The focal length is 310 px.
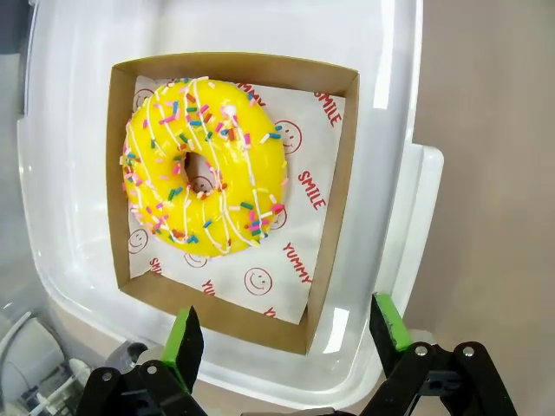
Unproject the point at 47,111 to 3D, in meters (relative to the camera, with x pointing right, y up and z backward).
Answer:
(-0.188, 0.083, -0.198)

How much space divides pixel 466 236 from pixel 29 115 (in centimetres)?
32.9

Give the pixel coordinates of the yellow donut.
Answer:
[205,165]

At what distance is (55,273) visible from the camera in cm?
24.2

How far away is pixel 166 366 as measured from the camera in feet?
0.309

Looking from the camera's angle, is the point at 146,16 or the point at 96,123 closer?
the point at 146,16

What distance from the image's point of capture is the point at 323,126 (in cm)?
15.3

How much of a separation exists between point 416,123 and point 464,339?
14.3cm

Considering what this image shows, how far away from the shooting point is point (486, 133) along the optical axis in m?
0.136

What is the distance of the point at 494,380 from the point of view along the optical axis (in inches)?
2.74

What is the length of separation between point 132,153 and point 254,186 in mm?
68

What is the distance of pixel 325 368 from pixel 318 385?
15 mm

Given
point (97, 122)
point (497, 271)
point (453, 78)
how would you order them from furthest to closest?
point (97, 122)
point (497, 271)
point (453, 78)

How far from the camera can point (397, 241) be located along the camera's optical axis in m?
0.144

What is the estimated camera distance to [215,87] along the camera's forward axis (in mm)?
133

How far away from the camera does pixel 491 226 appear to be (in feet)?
0.487

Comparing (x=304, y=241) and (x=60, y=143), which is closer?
(x=304, y=241)

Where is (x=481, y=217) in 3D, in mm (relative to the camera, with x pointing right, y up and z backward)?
(113, -3, -149)
